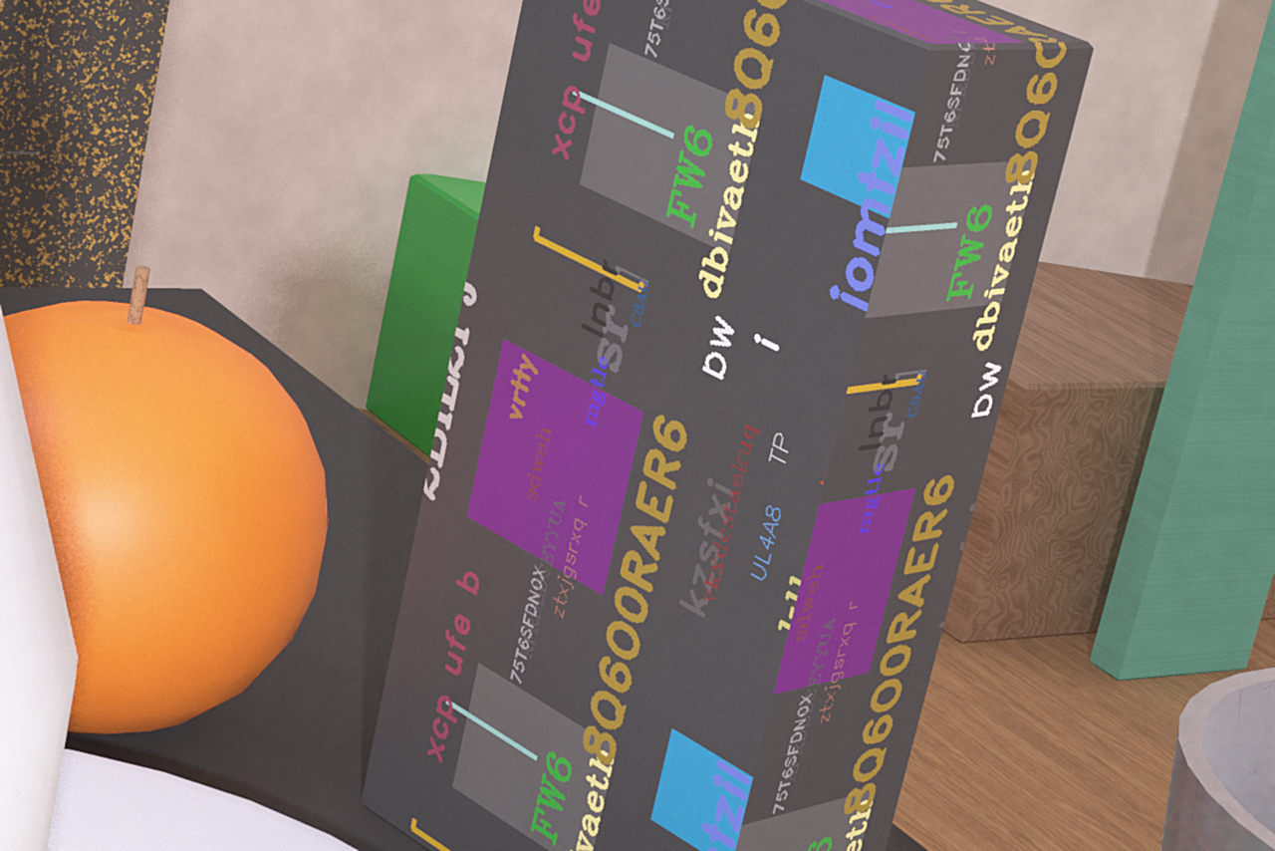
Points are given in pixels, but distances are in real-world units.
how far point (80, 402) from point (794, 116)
approximately 137 millimeters

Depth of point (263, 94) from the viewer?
approximately 2897 millimeters

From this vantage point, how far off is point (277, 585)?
approximately 566 millimeters

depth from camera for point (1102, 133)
approximately 3057 millimeters

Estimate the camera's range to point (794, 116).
approximately 496 millimeters

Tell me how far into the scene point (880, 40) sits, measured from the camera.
approximately 483 millimeters

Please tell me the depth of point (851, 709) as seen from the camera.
approximately 527 millimeters

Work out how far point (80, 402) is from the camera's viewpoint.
approximately 551 millimeters

